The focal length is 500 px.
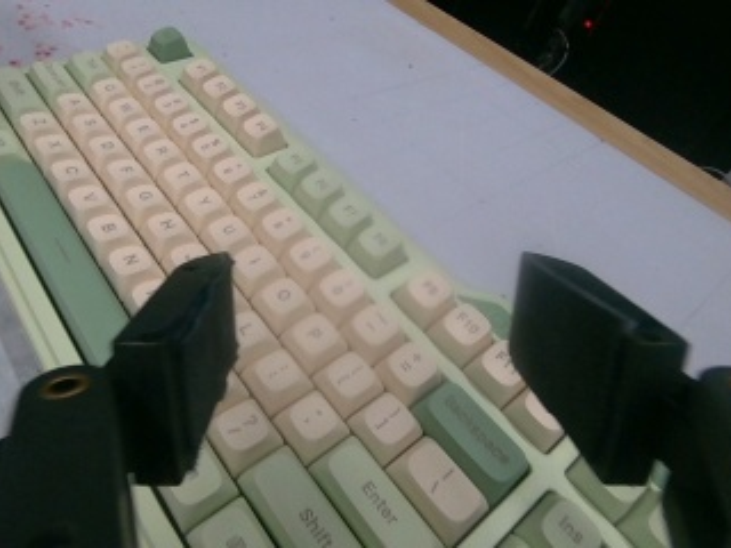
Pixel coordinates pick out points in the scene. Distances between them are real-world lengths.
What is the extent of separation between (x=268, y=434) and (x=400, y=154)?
214 millimetres

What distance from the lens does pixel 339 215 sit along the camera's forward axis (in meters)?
0.204

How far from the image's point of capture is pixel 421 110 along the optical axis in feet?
1.161

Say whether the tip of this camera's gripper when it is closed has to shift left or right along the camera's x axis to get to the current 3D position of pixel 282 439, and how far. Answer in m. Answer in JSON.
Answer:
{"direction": "left", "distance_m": 0.027}

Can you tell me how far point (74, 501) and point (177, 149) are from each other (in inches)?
7.63

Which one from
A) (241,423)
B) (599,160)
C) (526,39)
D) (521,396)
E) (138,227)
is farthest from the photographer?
(526,39)

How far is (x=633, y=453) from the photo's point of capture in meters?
0.077

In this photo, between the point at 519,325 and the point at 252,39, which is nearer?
the point at 519,325

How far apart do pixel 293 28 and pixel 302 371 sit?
1.082 ft

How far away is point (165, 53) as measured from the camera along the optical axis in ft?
0.874

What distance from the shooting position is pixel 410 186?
29.3 cm

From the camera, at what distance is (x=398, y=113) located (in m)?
0.345

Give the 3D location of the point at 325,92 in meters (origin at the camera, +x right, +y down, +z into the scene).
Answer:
(-0.028, -0.126, 0.342)

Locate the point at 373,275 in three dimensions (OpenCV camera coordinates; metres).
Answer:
(0.003, 0.000, 0.196)

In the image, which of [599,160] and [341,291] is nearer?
[341,291]

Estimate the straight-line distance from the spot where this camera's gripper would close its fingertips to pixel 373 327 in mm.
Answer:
62

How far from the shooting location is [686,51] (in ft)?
4.891

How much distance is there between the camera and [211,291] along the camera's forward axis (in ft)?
0.274

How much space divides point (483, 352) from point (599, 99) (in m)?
1.849

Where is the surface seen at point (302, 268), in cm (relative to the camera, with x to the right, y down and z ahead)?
(-2.4, -0.2, 18.5)

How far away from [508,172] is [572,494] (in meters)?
0.218

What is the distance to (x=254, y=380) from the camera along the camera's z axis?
0.511 ft

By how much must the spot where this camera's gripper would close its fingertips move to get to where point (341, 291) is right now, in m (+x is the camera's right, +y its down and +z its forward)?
(-0.011, 0.000, 0.068)

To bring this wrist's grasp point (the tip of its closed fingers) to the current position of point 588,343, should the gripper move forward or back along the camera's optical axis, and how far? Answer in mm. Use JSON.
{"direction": "back", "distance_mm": 31}

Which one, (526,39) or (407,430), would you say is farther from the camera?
(526,39)

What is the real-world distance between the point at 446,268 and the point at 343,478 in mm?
137

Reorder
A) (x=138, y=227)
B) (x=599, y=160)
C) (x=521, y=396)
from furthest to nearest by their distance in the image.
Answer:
1. (x=599, y=160)
2. (x=138, y=227)
3. (x=521, y=396)
